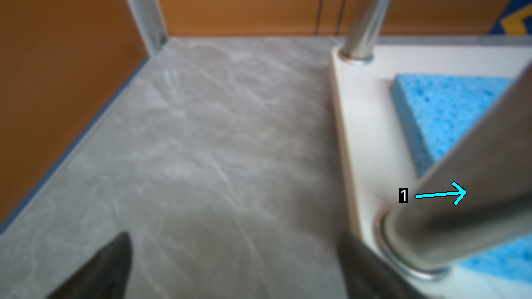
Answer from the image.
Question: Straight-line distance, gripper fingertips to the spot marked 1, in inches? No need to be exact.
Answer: Approx. 3in

